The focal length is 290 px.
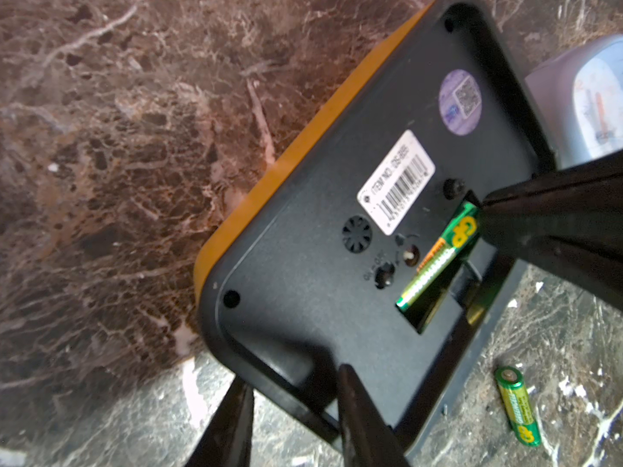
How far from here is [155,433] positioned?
0.109 metres

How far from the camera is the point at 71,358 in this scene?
3.74 inches

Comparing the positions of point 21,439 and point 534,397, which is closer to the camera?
point 21,439

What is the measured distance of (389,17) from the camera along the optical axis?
0.454 feet

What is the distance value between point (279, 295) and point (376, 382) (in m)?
0.049

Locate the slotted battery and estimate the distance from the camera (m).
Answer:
(439, 257), 0.112 m

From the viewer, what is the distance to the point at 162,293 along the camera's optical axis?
0.106 m

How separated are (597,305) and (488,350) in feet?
0.411

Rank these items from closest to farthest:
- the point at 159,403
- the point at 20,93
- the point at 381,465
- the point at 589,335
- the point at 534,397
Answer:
the point at 381,465 < the point at 20,93 < the point at 159,403 < the point at 534,397 < the point at 589,335

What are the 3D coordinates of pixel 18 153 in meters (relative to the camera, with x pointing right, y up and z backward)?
(-0.092, 0.024, -0.083)

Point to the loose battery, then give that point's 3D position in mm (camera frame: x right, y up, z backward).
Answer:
(517, 406), at (123, -97, -189)

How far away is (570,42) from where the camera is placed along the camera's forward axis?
0.203m

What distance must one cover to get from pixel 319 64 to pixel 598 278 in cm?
11.7

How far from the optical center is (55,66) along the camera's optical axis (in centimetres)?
8.5

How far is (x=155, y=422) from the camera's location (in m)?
0.109

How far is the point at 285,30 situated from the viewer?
0.383 feet

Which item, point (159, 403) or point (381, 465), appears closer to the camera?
point (381, 465)

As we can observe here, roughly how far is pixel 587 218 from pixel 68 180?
15.4cm

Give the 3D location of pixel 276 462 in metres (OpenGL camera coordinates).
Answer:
(-0.016, -0.094, -0.132)
